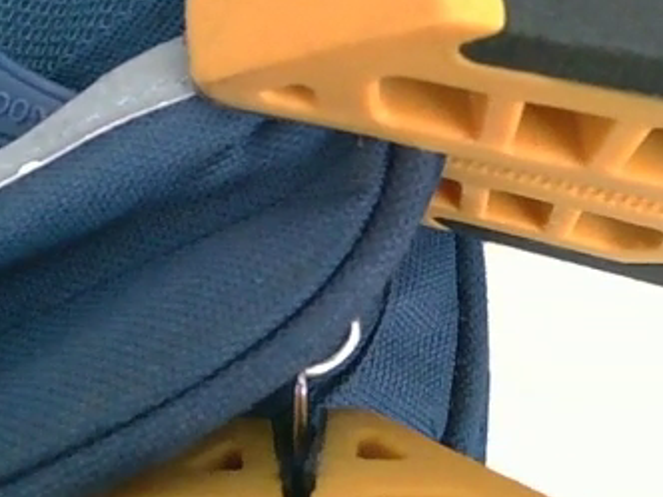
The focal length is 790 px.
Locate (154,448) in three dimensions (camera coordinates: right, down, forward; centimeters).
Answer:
(-1.7, 1.9, 7.5)

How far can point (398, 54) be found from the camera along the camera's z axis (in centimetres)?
6.4

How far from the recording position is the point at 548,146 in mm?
76

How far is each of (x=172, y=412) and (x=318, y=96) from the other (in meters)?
0.034

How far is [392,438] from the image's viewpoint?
0.281 feet

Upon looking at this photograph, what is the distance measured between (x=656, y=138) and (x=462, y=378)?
0.060 metres

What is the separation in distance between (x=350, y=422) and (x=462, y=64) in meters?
0.044

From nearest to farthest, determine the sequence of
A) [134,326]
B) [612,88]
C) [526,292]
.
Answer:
[612,88], [134,326], [526,292]

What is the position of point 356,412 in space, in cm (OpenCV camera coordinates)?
(0.3, 1.9, 9.2)

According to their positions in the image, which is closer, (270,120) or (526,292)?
(270,120)

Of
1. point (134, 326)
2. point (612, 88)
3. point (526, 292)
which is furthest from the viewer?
point (526, 292)

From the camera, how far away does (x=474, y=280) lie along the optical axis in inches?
5.15

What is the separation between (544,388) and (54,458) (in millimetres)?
254

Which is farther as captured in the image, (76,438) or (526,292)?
(526,292)

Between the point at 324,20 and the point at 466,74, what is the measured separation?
0.014 m

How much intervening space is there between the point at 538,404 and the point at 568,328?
0.033 m

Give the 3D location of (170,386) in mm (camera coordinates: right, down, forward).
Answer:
(-16, 13, 77)

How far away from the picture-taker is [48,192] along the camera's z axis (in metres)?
0.089

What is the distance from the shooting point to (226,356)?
80 millimetres

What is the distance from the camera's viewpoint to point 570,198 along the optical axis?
3.34 inches

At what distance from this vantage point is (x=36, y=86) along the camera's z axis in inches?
4.21

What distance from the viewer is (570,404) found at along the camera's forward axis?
12.07 inches
